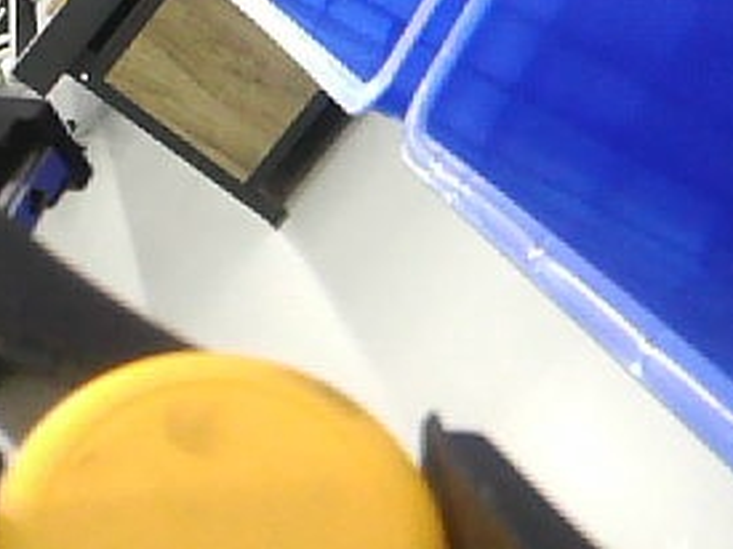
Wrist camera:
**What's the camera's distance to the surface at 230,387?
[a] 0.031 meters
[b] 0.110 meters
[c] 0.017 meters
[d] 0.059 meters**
b

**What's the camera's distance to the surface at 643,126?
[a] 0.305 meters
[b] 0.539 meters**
b

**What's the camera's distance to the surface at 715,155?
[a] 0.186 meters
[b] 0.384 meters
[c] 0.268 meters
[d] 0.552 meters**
d

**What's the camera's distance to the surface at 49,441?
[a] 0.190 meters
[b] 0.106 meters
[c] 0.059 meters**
b

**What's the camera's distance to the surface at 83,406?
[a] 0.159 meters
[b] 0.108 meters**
b

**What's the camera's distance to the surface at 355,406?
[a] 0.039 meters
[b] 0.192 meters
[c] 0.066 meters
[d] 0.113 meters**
d

